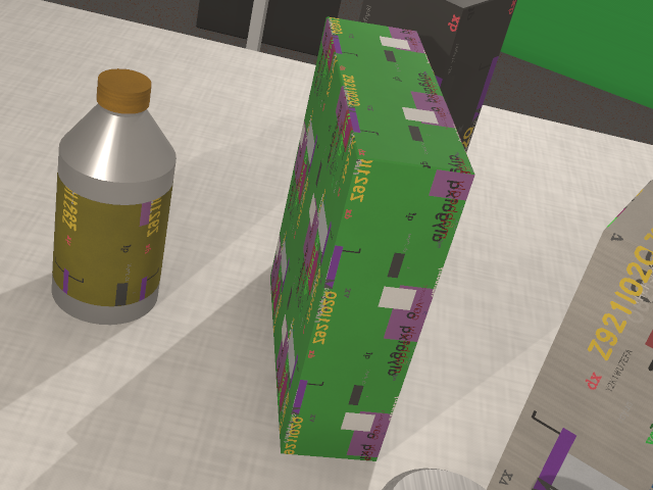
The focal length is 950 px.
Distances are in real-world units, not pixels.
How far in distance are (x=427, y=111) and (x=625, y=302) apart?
13.5cm

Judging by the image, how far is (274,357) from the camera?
23.48 inches

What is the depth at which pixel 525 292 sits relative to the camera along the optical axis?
716mm

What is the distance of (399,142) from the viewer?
44.4 cm

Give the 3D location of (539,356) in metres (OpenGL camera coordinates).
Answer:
(0.147, -0.077, -0.655)

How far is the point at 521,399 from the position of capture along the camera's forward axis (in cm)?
61.4

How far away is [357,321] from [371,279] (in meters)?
0.03

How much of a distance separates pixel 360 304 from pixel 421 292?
0.03m

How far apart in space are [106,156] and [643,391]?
1.009 ft

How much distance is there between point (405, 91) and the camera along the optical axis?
1.614ft

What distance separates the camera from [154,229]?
56.6 cm

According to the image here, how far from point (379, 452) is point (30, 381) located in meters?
0.20

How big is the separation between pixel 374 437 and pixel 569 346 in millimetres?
134

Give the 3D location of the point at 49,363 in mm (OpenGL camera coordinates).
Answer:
(-163, -70, -552)

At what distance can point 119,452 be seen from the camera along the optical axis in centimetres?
51.0

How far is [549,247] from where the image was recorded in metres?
0.78

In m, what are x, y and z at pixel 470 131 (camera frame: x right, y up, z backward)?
(0.103, 0.081, -0.676)

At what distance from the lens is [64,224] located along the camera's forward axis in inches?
21.96
